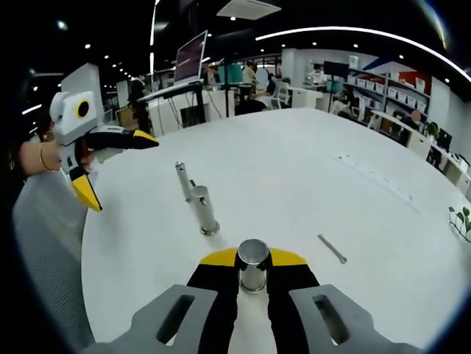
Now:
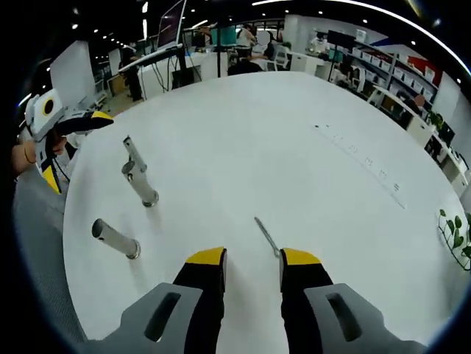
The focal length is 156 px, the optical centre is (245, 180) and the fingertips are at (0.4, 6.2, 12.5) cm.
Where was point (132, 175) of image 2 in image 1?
[204, 200]
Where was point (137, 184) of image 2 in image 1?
[205, 210]
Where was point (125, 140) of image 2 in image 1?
[178, 165]
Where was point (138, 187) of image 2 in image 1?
[204, 213]
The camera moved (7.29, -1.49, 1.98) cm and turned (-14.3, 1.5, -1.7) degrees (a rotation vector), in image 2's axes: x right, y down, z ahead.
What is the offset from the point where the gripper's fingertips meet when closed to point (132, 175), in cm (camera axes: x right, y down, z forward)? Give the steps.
In image 1: (204, 200)
Lens distortion: too large to triangulate
Depth ≈ 13.2 cm
Right of the camera ≈ -11.8 cm
Down from the camera ≈ -0.5 cm
From the fingertips = (right, down, depth) − fingertips = (-11.8, -0.5, 13.2) − (0.4, 6.2, 12.5) = (-12.2, -6.7, 0.7) cm
Would closing now pinch that exact spot? no
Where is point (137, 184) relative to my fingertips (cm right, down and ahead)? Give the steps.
In image 1: (205, 210)
Lens distortion: too large to triangulate
Depth ≈ 14.3 cm
Right of the camera ≈ -12.0 cm
Down from the camera ≈ 0.5 cm
From the fingertips = (right, down, depth) − fingertips = (-12.0, 0.5, 14.3) − (0.4, 6.2, 12.5) = (-12.4, -5.7, 1.8) cm
Would closing now pinch that exact spot? no
